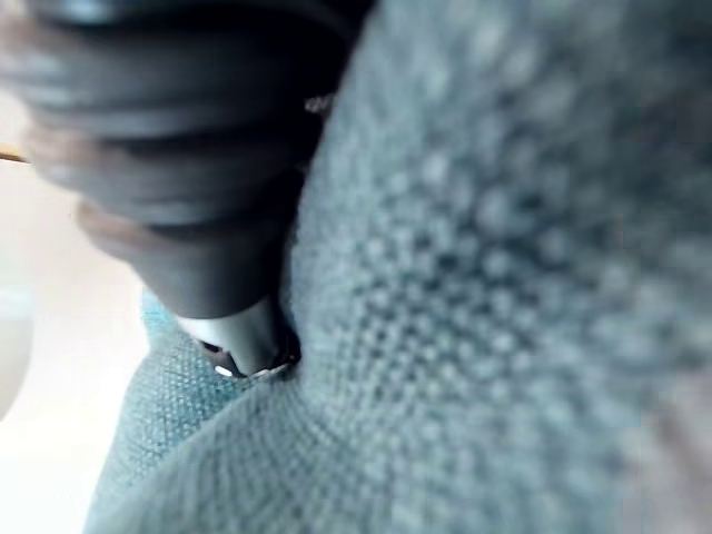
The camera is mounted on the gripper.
Prompt: From where this photo was taken, how far away is point (389,415)? Tell me briefly.
Response: Close to 64mm.

Prompt: Give me the depth of point (433,325). Tell me briefly.
Response: About 58mm from the camera.

Prompt: Checking: how far is point (466,477) from my camera right now? Tell me briefly.
Response: The camera is 54mm from point (466,477).

Prompt: Please determine whether point (525,264) is closer to the camera than point (201,458). True or false?
Response: True.

Prompt: What is the distance between the camera and point (307,268)? Tell me briefly.
Response: About 72mm from the camera.

Prompt: What's the z-distance of point (330,319) from the camera? Tell me briefly.
Response: Roughly 69mm from the viewpoint.

Prompt: I'd like to know the distance between point (201,458) and point (307,268). Tell me briefly.
Response: They're about 49mm apart.

Prompt: Estimate how far point (525,264) lies from point (389,415) in the physical scene. Tell me briefly.
Response: Approximately 37mm.

